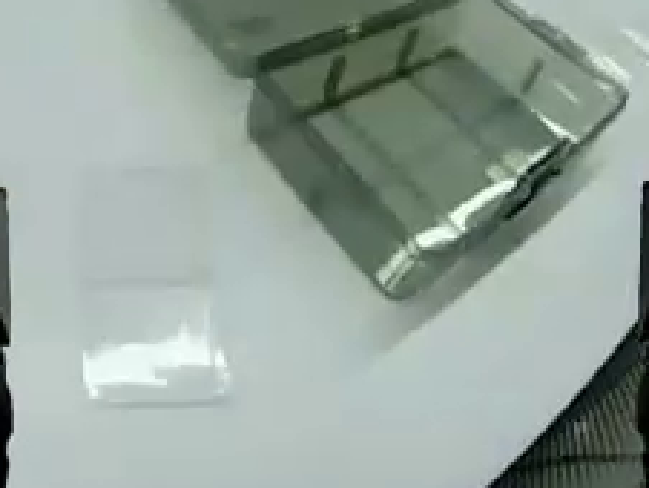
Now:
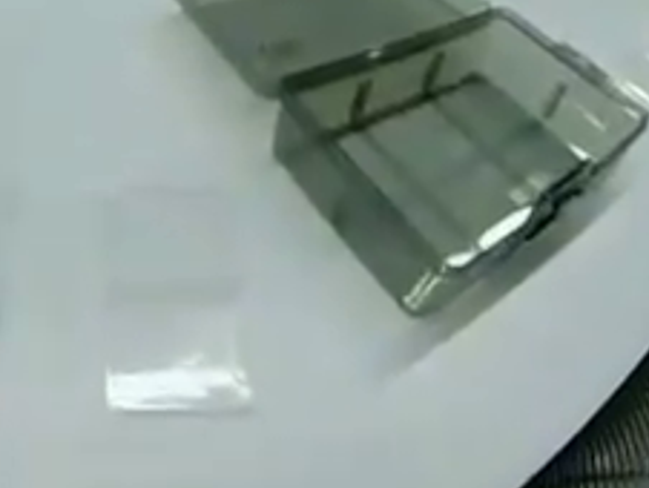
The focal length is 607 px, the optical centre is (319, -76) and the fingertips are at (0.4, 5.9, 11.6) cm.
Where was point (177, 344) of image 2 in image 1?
[156, 329]
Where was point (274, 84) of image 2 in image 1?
[248, 62]
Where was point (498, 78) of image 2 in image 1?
[474, 53]
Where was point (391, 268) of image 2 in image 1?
[368, 249]
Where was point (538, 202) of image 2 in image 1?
[516, 183]
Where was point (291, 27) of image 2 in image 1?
[265, 2]
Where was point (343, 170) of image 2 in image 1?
[317, 149]
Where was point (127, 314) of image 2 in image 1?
[106, 297]
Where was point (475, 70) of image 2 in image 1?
[450, 45]
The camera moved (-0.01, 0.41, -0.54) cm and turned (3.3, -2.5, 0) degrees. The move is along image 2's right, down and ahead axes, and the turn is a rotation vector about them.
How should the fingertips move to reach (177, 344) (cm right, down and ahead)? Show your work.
In image 1: (156, 329)
Lens distortion: too large to triangulate
Depth by eye ≈ 17.7 cm
Right of the camera ≈ -5.2 cm
Down from the camera ≈ 15.3 cm
Offset = (right, down, depth) − fingertips = (-5.2, 15.3, 17.7) − (0.4, 5.9, 11.6) = (-5.6, 9.4, 6.1) cm
Between the fingers? no
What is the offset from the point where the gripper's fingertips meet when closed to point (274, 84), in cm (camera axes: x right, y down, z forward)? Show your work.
In image 1: (248, 62)
Lens distortion: too large to triangulate
Depth by eye ≈ 26.4 cm
Right of the camera ≈ -2.0 cm
Down from the camera ≈ 7.2 cm
Offset = (right, down, depth) − fingertips = (-2.0, 7.2, 26.4) − (0.4, 5.9, 11.6) = (-2.4, 1.3, 14.8) cm
Between the fingers? no
